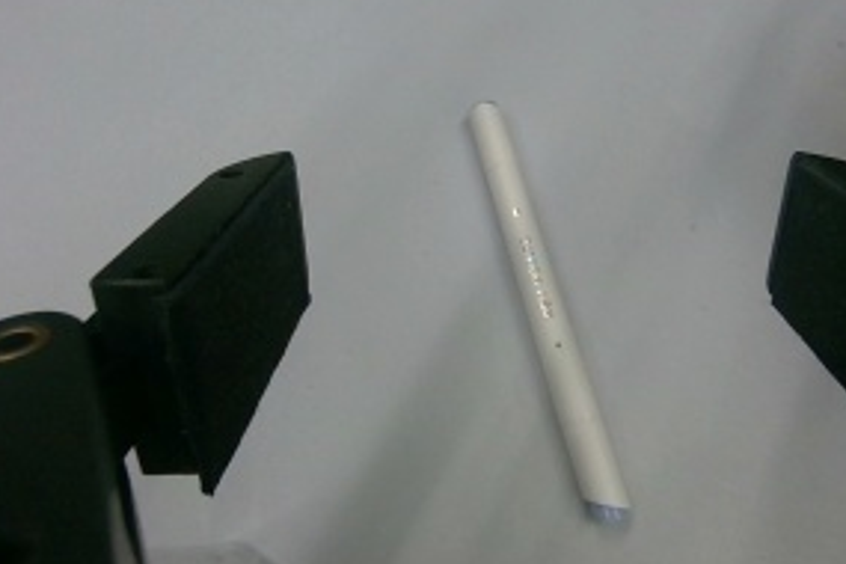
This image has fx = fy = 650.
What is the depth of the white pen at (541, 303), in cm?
22.3
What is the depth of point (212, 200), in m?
0.086
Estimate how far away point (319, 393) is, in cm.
20.6
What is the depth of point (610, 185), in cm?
24.6
